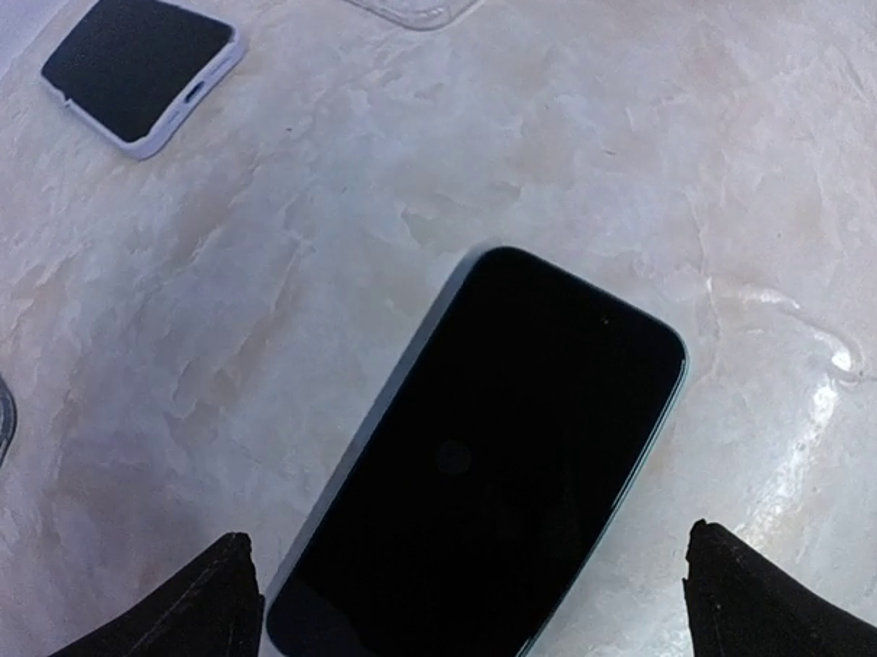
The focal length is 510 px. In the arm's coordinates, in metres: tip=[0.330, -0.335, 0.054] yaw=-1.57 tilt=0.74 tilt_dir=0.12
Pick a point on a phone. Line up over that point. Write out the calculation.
Phone: pixel (489, 476)
Where the gripper would land: (486, 534)
Error right in the image ≈ 0.001 m
Error up in the image ≈ 0.016 m
Image right, in the arm's axes = (cos(yaw), sin(yaw)) = (cos(-1.57), sin(-1.57)) = (0.001, -1.000)
Image up, in the arm's axes = (-sin(yaw), cos(yaw)) = (1.000, 0.001)
Move = error right × image right + error up × image up = 0.001 × (0.001, -1.000) + 0.016 × (1.000, 0.001) = (0.016, -0.001) m
Goal = tip + move = (0.330, -0.335) + (0.016, -0.001) = (0.346, -0.336) m
Distance to move = √(0.016² + (-0.001)²) = 0.016 m
Lined up before moving (within 0.02 m)? 0.016 < 0.02, so yes
